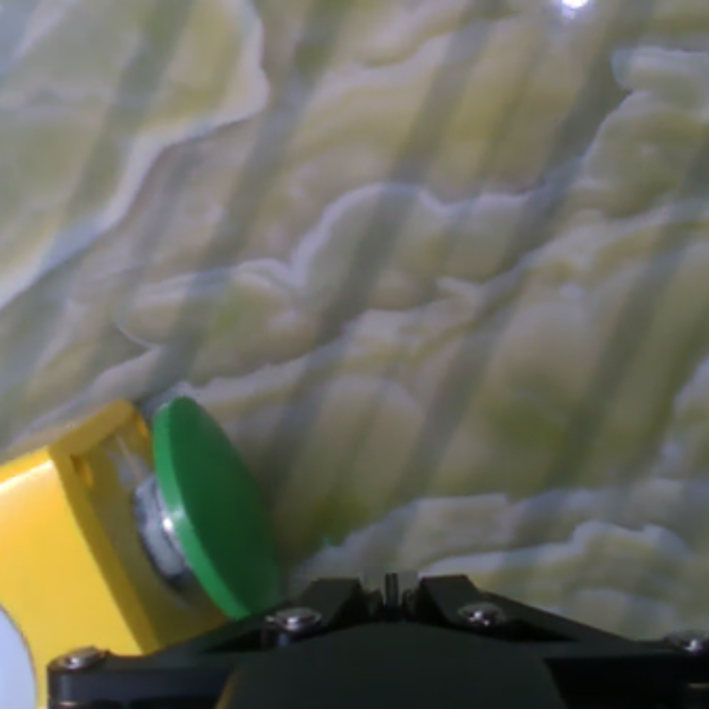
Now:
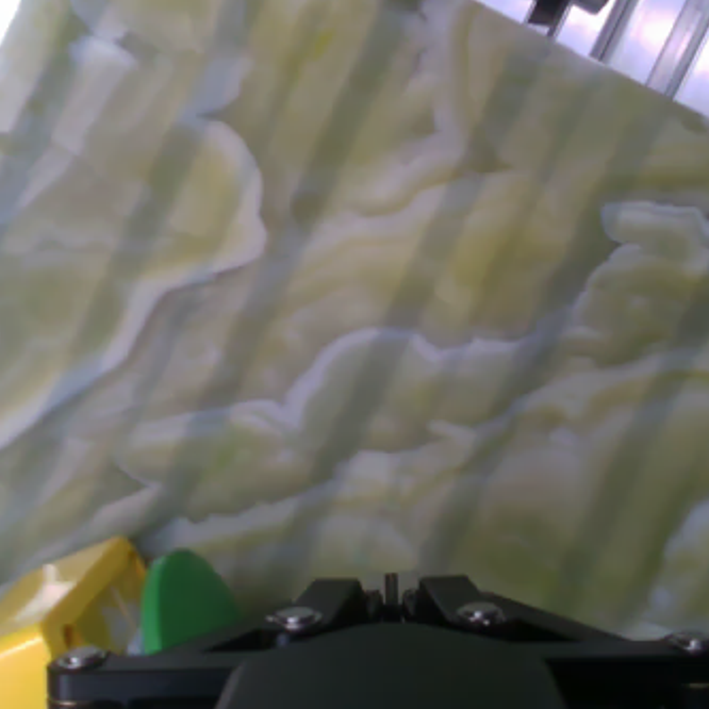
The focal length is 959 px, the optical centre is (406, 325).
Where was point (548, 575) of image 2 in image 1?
[558, 432]
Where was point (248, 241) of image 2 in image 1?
[250, 93]
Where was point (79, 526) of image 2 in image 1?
[80, 391]
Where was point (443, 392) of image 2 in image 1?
[451, 247]
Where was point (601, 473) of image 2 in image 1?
[611, 327]
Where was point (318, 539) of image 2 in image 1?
[324, 401]
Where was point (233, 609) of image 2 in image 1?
[242, 464]
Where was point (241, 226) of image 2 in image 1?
[243, 78]
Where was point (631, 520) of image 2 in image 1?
[641, 374]
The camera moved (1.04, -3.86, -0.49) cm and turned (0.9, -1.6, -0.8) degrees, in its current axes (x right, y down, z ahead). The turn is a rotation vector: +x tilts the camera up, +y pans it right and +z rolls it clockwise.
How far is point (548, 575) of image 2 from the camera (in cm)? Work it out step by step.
In image 1: (558, 432)
Lens distortion: small
With the camera's turn undone = (558, 432) rotated by (-0.9, 1.6, 0.8) degrees = (584, 450)
Disparity in y = 450 - 575 = -125 px
Pixels from centre = 450 - 325 = 125 px
Depth = (focal length × move down - pixels from centre × move ahead) / disparity = (959 × (-3.86) - 125 × (-0.49)) / (-125) = (-3701.74 - (-61.25)) / (-125) = -3640.49 / (-125) = 29.1 cm
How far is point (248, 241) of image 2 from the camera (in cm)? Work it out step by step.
In image 1: (250, 93)
Lens distortion: small
With the camera's turn undone = (250, 93) rotated by (-0.9, 1.6, 0.8) degrees = (281, 108)
Disparity in y = 108 - 241 = -133 px
Pixels from centre = 108 - 325 = -217 px
Depth = (focal length × move down - pixels from centre × move ahead) / disparity = (959 × (-3.86) - (-217) × (-0.49)) / (-133) = (-3701.74 - 106.33) / (-133) = -3808.07 / (-133) = 28.6 cm
